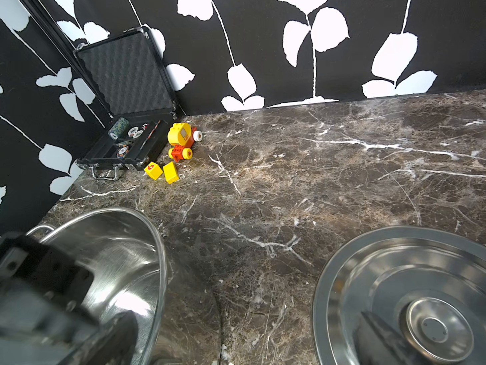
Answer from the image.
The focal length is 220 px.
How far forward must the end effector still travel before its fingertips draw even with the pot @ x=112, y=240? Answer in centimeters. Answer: 18.1
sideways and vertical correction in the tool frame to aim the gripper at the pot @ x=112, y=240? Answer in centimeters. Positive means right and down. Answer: [-17.8, 10.2]
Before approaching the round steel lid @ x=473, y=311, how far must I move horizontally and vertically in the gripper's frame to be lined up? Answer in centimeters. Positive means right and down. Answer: [25.0, 12.8]
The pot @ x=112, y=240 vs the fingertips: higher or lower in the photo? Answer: higher
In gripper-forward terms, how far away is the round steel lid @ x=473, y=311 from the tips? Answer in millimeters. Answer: 103
